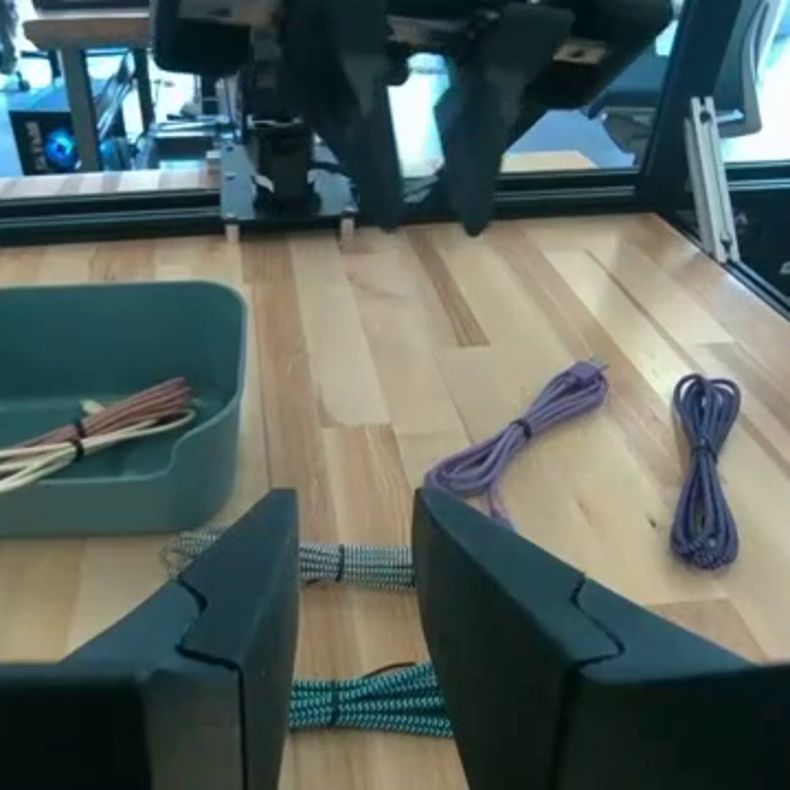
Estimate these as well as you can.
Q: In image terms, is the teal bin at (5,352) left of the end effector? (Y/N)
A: Y
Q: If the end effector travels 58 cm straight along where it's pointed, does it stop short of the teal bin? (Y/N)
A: N
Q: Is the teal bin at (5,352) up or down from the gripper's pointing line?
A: down
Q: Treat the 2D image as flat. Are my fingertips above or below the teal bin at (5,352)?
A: below
